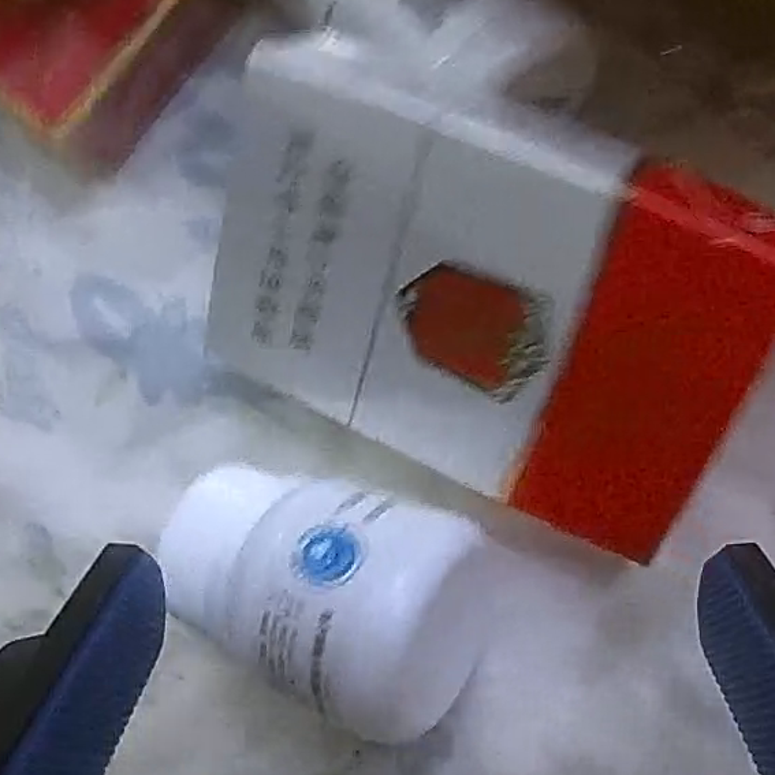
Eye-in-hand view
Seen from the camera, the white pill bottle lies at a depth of 4.5 inches.
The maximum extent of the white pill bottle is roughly 2.2 inches.
